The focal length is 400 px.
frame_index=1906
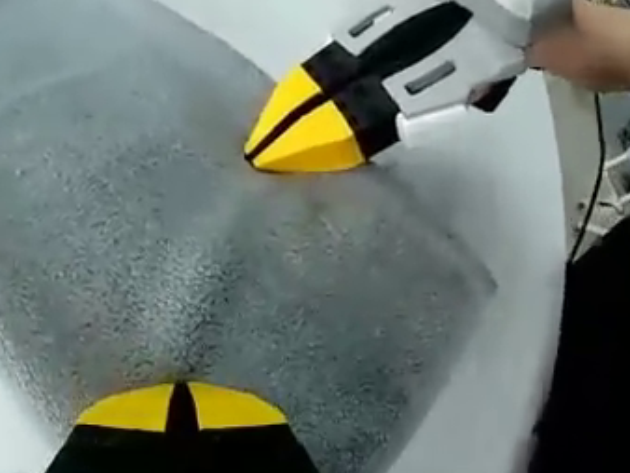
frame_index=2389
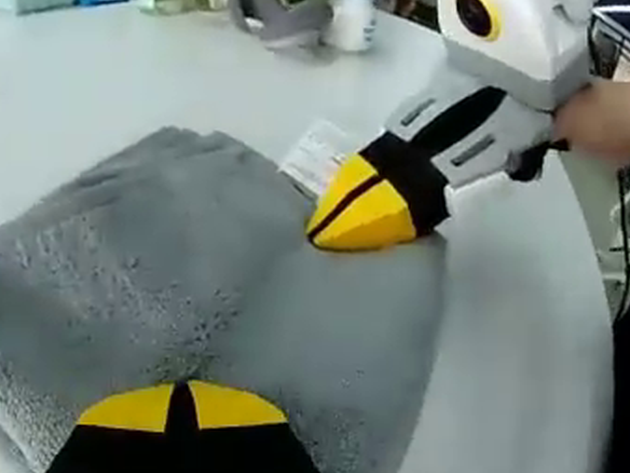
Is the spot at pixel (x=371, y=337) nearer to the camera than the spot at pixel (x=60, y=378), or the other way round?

The spot at pixel (x=60, y=378).

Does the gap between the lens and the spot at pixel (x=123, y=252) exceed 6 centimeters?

Yep.

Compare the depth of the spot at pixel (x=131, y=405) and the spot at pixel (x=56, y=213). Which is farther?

The spot at pixel (x=56, y=213).

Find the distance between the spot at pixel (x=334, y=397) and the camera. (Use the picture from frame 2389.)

About 13.0 centimeters.

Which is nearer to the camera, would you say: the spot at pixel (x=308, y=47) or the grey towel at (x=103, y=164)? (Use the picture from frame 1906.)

The grey towel at (x=103, y=164).

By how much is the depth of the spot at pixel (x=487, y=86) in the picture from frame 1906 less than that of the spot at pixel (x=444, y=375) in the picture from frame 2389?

2.6 centimeters.

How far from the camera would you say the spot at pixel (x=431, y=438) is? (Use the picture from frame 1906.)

About 15.5 centimeters.

